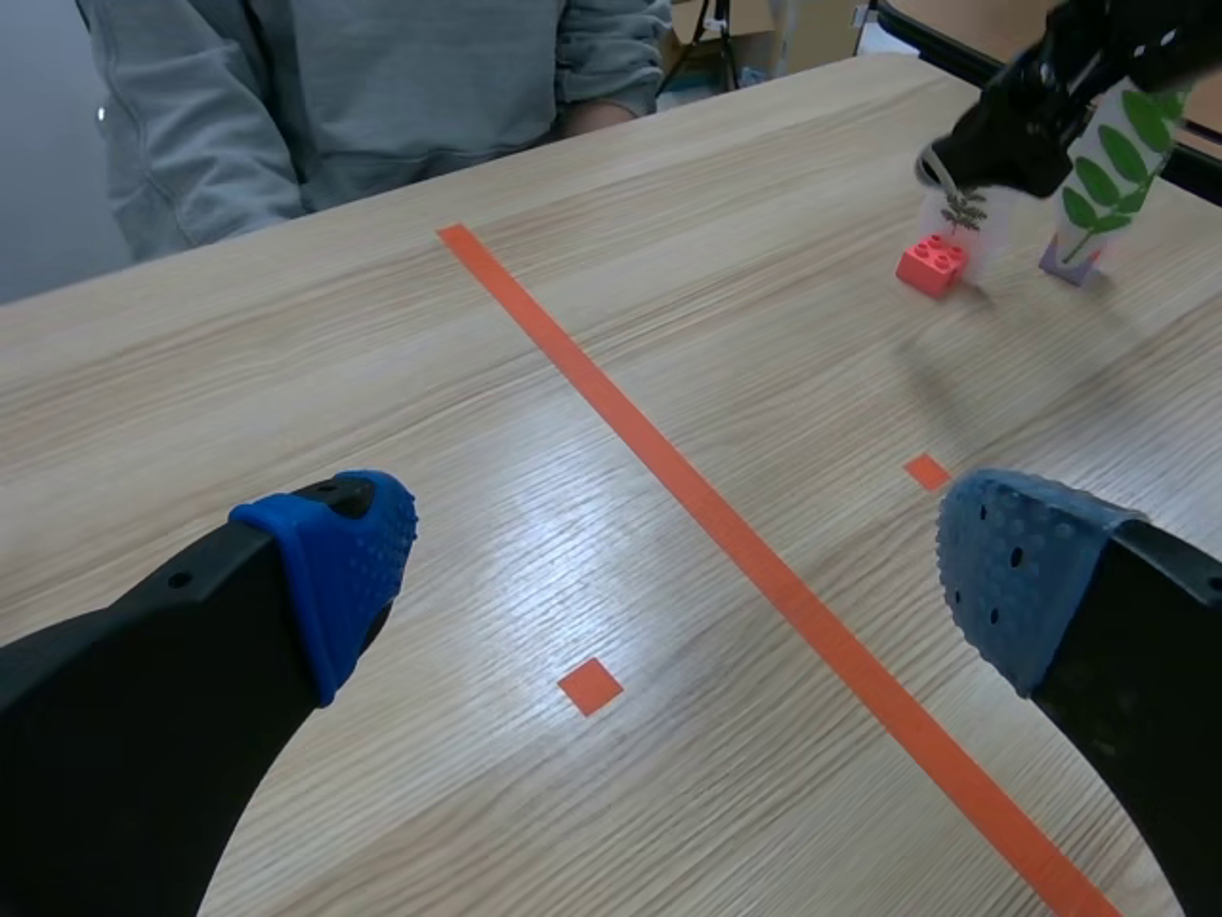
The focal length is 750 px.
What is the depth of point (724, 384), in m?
0.436
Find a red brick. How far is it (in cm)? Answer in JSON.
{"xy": [930, 262], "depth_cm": 48.7}
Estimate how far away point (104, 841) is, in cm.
6.7
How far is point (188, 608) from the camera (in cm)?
7.4
